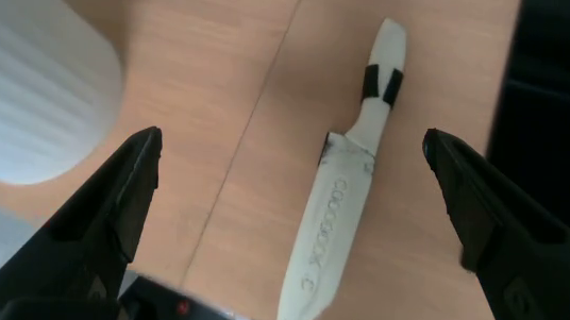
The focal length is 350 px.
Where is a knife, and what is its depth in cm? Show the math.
Location: (333, 230)
Opposite edges: (318, 169), (370, 185)
Apparent size = sqrt((370 - 318)^2 + (185 - 169)^2) = 54 px
Actual size: about 4.0 cm
Distance = focal length * actual size / apparent size = 350 * 4.0 / 54 = 25.9 cm
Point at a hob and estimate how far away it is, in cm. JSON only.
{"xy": [564, 51], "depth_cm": 28.1}
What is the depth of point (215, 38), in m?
0.321
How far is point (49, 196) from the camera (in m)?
0.299
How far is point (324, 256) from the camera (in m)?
0.249
